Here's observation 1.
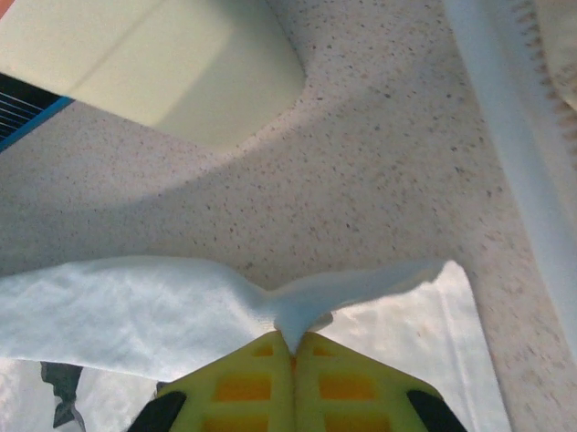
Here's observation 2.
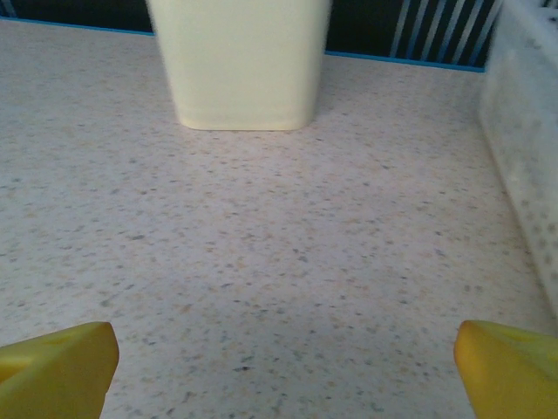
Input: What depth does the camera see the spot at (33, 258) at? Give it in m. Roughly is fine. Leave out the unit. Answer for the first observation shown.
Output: 0.48
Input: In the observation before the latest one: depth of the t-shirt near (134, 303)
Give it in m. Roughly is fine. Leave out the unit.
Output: 0.26
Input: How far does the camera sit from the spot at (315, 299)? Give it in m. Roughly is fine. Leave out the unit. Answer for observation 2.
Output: 0.18
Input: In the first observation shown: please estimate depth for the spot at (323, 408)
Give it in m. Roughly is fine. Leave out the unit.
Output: 0.06
